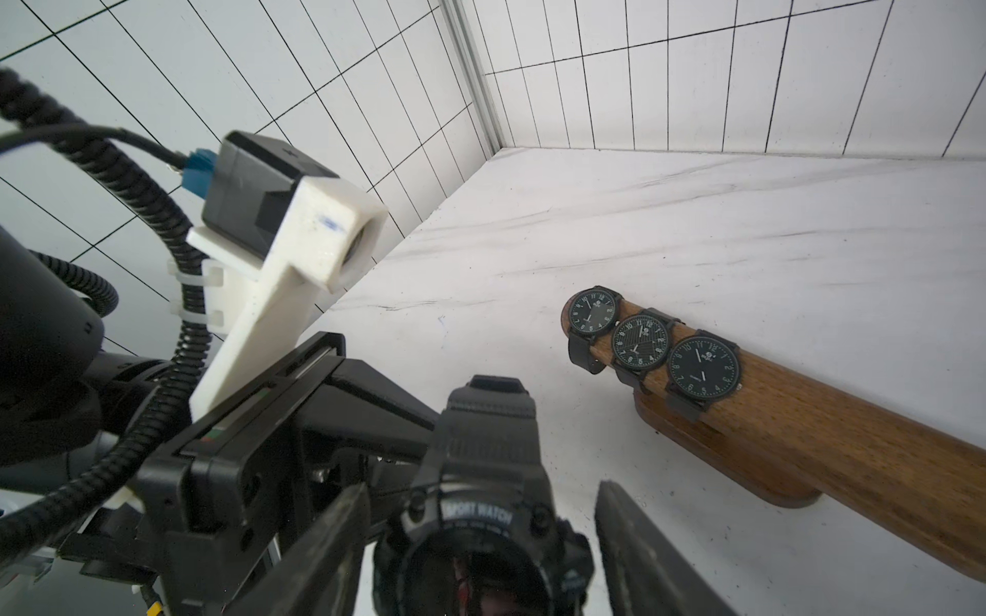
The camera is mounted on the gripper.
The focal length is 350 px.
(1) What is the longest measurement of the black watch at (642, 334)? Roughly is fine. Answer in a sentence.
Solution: My estimate is 6 centimetres.
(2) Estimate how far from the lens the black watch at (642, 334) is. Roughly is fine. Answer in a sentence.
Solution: That's 26 centimetres.
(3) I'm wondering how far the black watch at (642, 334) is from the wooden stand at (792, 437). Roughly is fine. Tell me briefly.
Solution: About 10 centimetres.
